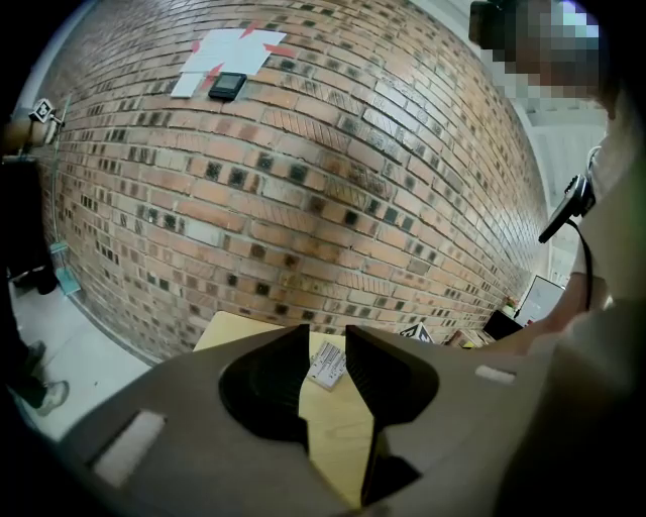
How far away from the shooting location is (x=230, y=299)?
0.45 m

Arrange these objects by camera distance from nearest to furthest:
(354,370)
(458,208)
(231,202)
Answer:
1. (354,370)
2. (231,202)
3. (458,208)

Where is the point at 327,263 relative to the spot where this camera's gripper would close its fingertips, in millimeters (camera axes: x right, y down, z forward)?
(2, -33, 354)

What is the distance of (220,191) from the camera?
0.34m

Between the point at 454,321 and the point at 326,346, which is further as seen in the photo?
the point at 454,321

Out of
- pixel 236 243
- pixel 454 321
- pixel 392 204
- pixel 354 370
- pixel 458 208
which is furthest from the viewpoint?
pixel 454 321

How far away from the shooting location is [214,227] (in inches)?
14.62

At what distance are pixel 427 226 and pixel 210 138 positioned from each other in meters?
0.73

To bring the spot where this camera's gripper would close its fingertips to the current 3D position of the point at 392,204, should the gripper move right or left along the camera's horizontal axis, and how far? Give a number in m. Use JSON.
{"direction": "right", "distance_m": 0.200}

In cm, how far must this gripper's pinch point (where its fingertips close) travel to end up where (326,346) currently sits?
31.5

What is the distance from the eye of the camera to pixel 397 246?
19.11 inches

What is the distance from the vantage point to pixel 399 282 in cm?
53.9

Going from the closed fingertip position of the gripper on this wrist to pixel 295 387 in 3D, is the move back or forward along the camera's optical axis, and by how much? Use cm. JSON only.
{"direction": "back", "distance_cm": 3.2}

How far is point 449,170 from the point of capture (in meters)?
0.42

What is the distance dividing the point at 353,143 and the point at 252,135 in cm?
26.8

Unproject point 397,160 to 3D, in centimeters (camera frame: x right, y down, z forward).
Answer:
(21.8, -28.9, 38.6)

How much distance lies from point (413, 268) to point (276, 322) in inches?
21.57

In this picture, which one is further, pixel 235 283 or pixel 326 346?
pixel 235 283

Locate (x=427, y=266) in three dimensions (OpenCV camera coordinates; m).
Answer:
(0.412, 0.038, 0.539)

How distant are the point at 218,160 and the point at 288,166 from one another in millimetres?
191

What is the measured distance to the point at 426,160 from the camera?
396mm

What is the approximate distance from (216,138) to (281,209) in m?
0.27

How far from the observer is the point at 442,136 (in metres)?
0.37

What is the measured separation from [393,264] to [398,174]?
0.30m

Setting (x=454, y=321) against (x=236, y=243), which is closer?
(x=236, y=243)

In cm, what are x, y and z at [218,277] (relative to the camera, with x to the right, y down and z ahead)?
(-33.1, 6.5, 42.0)

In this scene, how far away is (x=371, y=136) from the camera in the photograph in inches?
13.93
